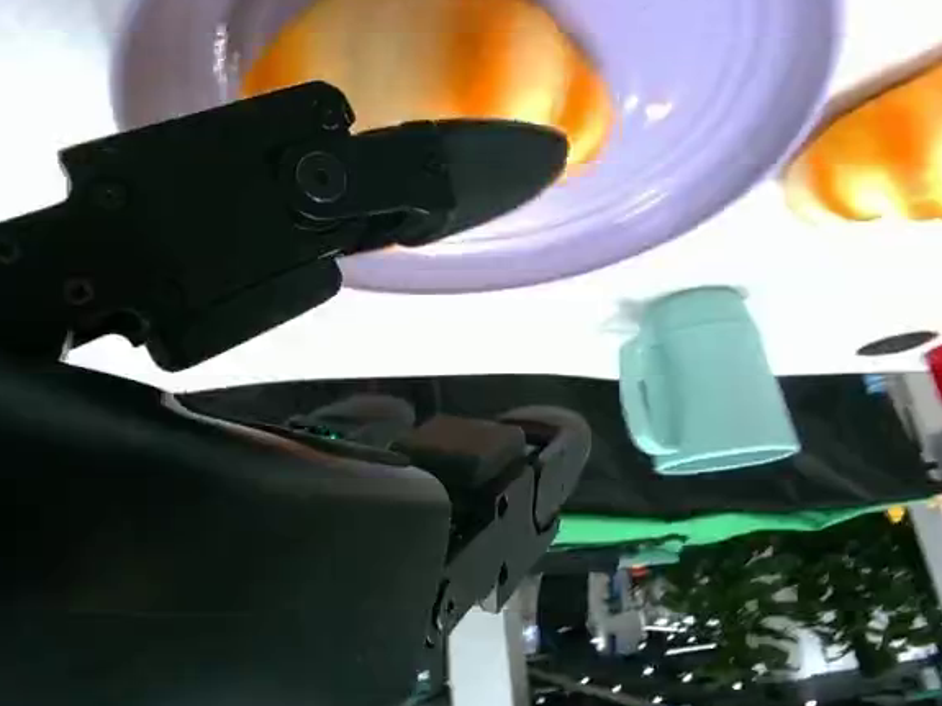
<question>I'm curious how wide the mug at pixel column 703, row 407 is. Round it.</question>
<answer>8 centimeters.</answer>
<question>Let me know the depth of the mug at pixel column 703, row 407. Round it.</question>
<answer>34 centimeters.</answer>
